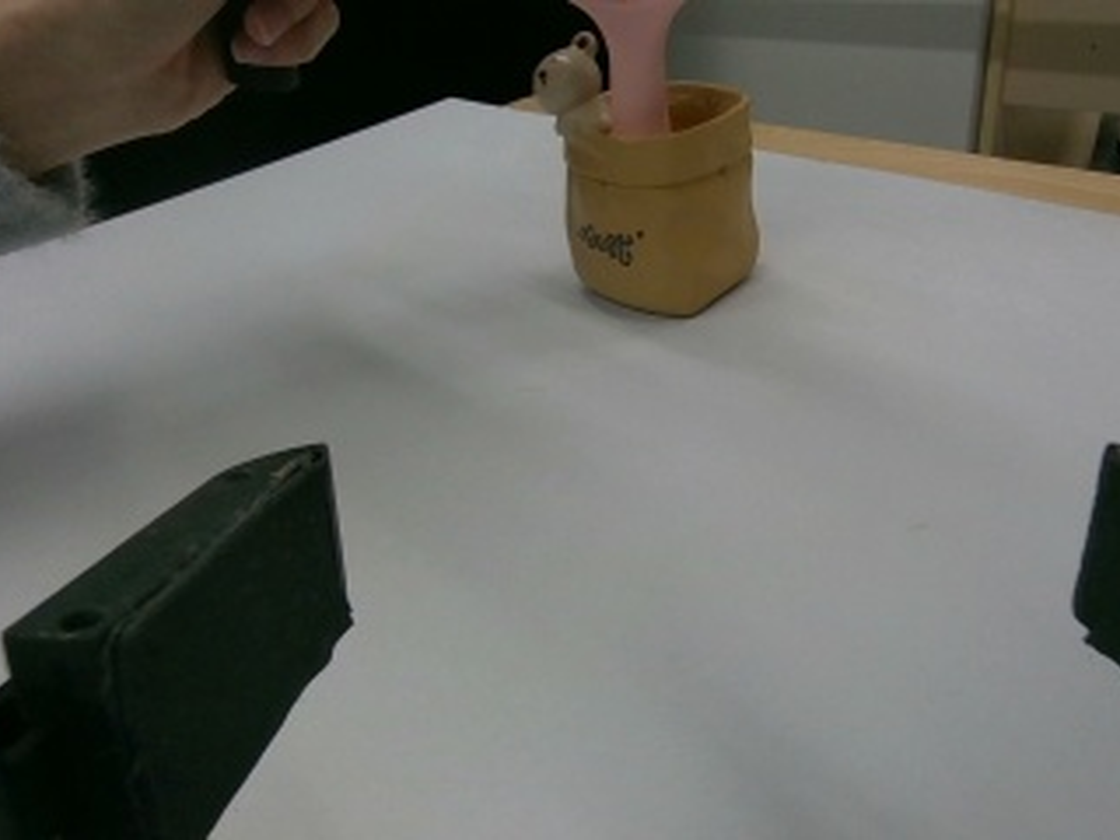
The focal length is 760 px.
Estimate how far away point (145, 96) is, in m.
0.266
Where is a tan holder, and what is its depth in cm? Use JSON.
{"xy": [663, 197], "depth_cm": 28.9}
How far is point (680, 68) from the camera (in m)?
1.576
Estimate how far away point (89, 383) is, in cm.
34.9
